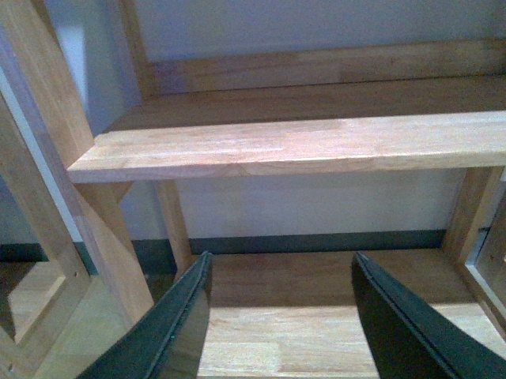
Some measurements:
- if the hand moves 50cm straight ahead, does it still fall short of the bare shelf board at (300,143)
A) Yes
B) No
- B
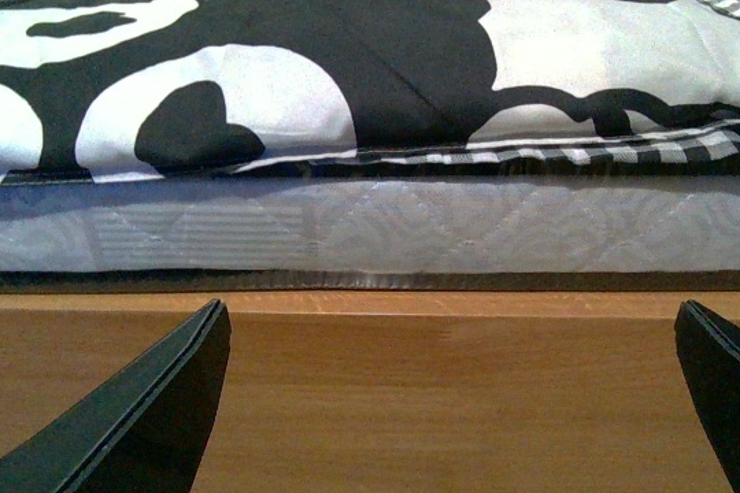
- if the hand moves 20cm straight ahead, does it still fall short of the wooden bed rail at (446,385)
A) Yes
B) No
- B
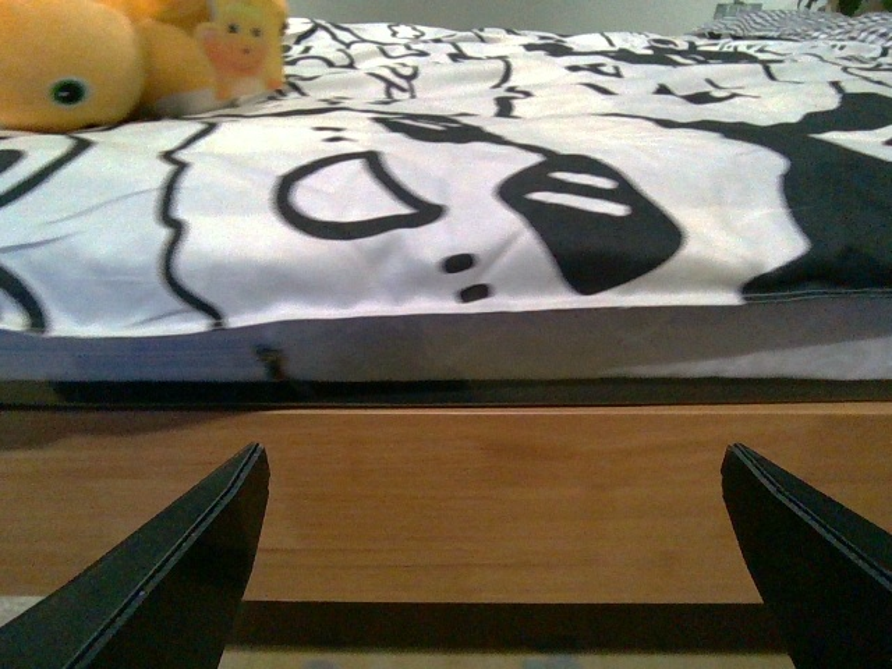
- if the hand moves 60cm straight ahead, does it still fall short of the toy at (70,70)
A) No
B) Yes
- A
